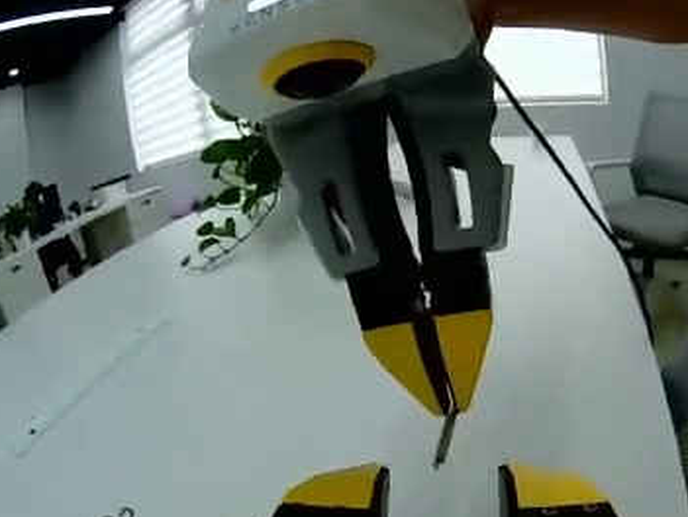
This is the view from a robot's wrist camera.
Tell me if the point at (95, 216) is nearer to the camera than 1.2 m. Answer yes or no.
no
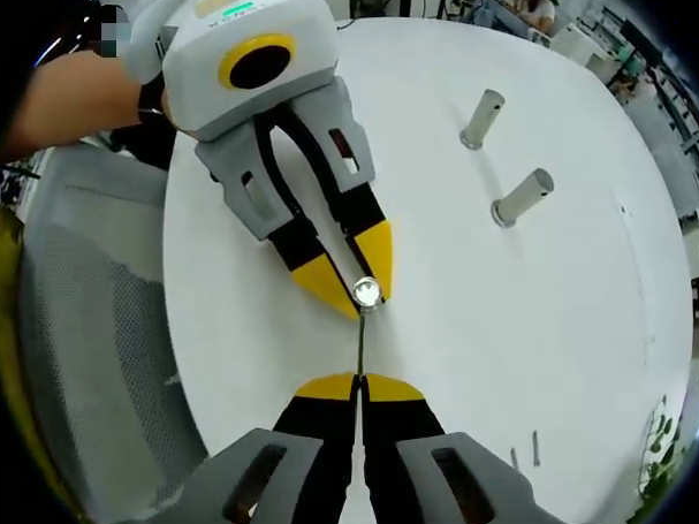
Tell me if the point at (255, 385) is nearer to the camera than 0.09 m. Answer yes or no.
no
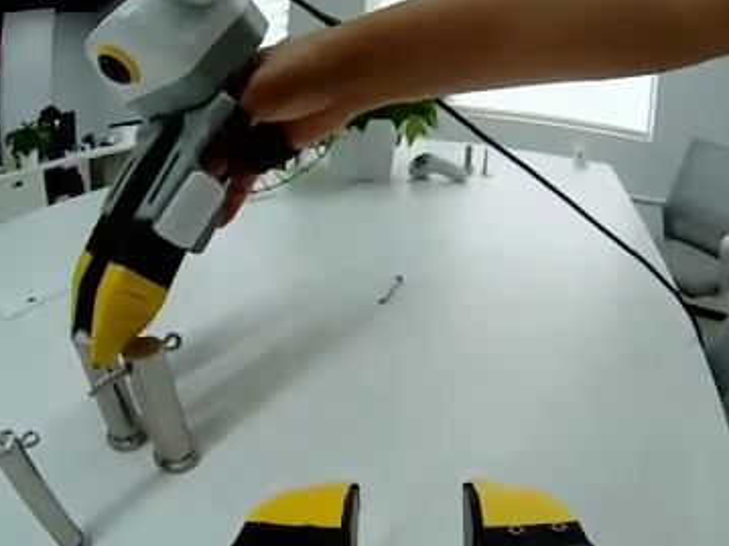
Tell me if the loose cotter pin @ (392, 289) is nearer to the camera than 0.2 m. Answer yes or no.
no
